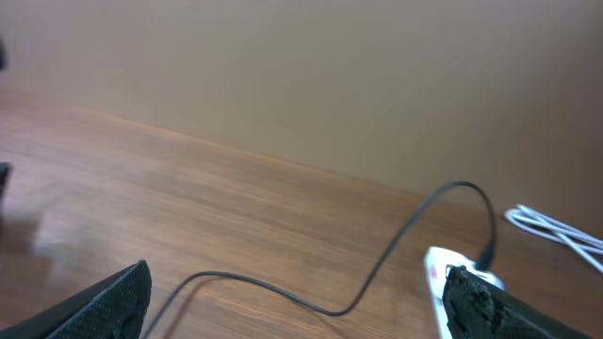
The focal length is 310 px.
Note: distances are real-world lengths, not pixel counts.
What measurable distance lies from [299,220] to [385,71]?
0.997 ft

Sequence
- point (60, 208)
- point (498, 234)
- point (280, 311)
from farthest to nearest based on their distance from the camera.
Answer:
point (498, 234)
point (60, 208)
point (280, 311)

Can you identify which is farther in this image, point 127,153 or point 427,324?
point 127,153

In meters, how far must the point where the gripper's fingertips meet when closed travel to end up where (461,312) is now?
0.047

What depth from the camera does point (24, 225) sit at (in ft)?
1.122

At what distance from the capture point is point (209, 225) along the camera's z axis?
403 millimetres

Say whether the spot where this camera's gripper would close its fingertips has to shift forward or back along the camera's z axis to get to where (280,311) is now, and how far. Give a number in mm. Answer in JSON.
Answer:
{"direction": "forward", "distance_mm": 209}

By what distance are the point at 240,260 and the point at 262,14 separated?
425mm

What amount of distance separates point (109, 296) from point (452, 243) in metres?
0.499

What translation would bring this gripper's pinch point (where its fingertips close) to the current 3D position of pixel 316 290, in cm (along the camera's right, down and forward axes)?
(1.9, 10.0, 24.3)

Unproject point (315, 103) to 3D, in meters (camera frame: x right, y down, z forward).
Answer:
(0.031, -0.125, 0.585)

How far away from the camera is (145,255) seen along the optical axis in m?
0.336

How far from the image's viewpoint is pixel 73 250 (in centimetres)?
32.3

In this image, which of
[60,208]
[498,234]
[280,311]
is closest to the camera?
[280,311]

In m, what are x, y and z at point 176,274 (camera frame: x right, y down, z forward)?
(-0.129, 0.112, 0.321)

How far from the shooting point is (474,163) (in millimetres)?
568

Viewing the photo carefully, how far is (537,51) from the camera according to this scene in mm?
478

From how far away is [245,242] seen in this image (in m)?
0.388

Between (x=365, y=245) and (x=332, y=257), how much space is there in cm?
6.2

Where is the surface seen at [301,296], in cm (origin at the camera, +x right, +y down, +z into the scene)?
(0.3, 13.7, 32.6)

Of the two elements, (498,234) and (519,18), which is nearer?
(519,18)

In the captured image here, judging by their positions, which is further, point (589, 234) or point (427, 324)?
point (589, 234)

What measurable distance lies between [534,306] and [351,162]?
0.356 metres

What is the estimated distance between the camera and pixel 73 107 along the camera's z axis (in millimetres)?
683

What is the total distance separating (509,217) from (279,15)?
567mm

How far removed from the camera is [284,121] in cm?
61.2

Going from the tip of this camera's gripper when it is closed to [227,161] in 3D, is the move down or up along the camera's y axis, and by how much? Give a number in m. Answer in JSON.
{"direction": "up", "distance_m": 0.048}
